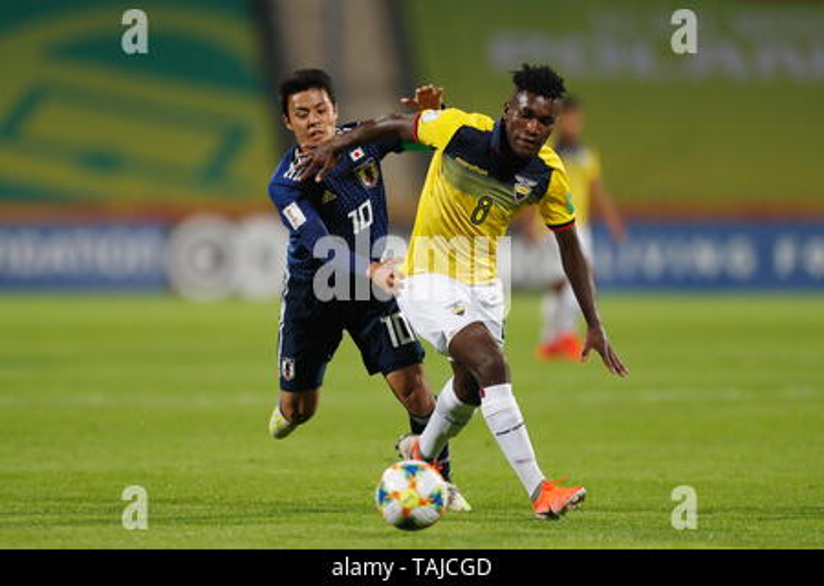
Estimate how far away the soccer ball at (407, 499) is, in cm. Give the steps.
Endpoints: (374, 495), (448, 495)
Actual size: about 31.0 cm
Apparent size = 448 - 374 = 74 px
Focal length: about 3540 px
Depth = focal length * actual size / apparent size = 3540 * 31.0 / 74 = 1483.0 cm
